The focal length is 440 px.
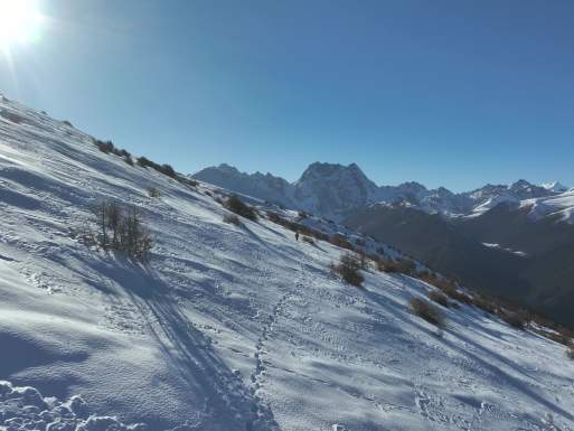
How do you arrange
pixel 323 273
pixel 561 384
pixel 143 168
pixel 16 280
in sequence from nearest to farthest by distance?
1. pixel 16 280
2. pixel 561 384
3. pixel 323 273
4. pixel 143 168

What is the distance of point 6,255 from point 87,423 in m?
2.87

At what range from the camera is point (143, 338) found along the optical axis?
14.1 ft

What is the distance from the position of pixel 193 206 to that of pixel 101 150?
759 cm

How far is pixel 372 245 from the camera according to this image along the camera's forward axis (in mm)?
28205

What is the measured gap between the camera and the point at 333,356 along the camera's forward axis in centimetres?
569

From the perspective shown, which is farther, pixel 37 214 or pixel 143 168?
pixel 143 168

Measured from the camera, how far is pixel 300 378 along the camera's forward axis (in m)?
4.71

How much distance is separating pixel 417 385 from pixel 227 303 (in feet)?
9.09

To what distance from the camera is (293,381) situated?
460 cm

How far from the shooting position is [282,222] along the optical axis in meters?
20.5

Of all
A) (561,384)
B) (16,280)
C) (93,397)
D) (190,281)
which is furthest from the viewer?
(561,384)

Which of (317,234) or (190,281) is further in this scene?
(317,234)

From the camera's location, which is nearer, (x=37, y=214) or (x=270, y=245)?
(x=37, y=214)

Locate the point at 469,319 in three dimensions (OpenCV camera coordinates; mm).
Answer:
(4870, 2785, 11868)

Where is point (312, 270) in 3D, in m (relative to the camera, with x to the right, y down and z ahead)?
(0.58, 1.25, 9.99)

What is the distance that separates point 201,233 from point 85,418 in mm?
6640

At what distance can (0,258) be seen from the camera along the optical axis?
4778 millimetres

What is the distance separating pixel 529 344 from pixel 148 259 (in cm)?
962

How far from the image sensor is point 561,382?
27.0ft

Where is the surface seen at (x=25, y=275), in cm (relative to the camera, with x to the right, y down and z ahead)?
(-282, 65, 464)

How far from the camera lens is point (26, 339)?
3.42 meters

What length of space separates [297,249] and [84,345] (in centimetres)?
861
